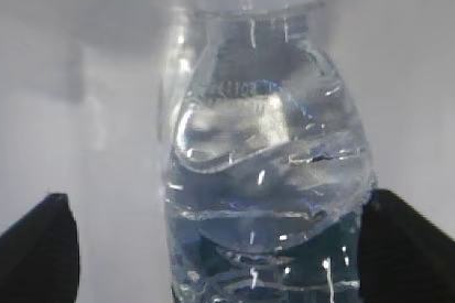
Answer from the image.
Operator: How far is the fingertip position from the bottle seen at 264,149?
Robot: 2 centimeters
